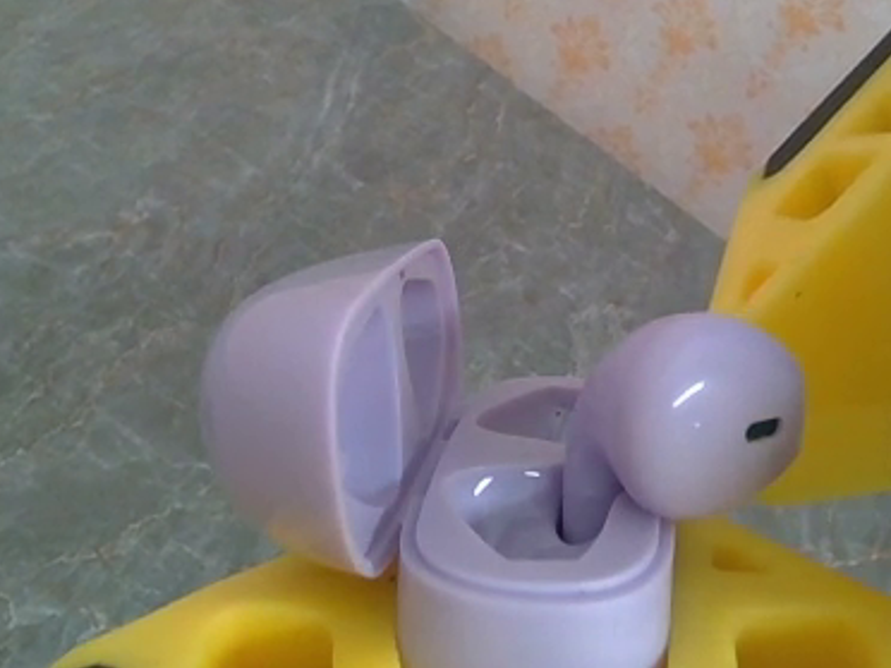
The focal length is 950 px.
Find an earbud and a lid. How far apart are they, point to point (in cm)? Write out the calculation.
Earbud: pixel (688, 415), depth ≈ 6.7 cm
Lid: pixel (331, 372), depth ≈ 6.4 cm
Gap in the image plane ≈ 2.5 cm
Depth gap = 6.7 - 6.4 = 0.3 cm
Total distance = sqrt(gap in the image plane^2 + depth gap^2) = sqrt(2.5^2 + 0.3^2) = 2.5 cm
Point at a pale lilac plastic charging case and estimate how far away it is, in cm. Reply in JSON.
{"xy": [501, 587], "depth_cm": 6.1}
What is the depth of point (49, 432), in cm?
34.6
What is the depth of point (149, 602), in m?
0.313
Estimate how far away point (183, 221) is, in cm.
46.3
